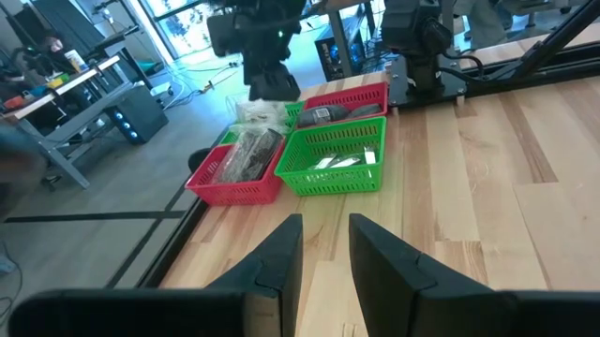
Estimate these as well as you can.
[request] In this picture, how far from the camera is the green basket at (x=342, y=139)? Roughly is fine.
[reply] Roughly 19 inches from the viewpoint.
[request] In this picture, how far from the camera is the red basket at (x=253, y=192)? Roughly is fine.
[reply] Roughly 18 inches from the viewpoint.
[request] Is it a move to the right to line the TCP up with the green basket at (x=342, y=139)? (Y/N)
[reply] Y
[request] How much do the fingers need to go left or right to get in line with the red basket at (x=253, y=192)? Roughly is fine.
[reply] 3 inches to the left, roughly.
